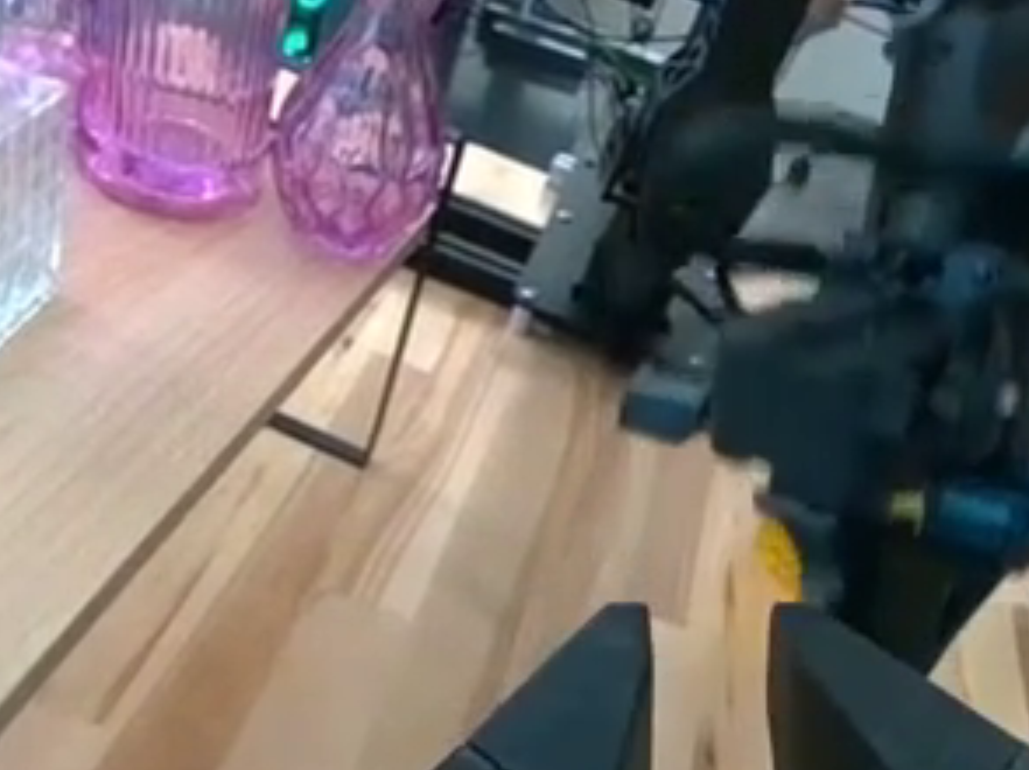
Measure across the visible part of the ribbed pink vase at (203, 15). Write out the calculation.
Real size ≈ 5.6 cm
Edge pixels: (96, 0), (280, 26)
Size in the image = √((280 − 96)² + (26 − 0)²) = 186 px
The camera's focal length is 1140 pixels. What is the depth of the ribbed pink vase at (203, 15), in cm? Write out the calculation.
Distance = focal length × real size ÷ size in the image = 1140 × 5.6 ÷ 186 = 34.3 cm
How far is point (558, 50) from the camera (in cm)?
270.2
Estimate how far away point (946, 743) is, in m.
0.075
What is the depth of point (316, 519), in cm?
51.3
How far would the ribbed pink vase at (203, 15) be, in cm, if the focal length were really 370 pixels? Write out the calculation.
Distance = focal length × real size ÷ size in the image = 370 × 5.6 ÷ 186 = 11.1 cm
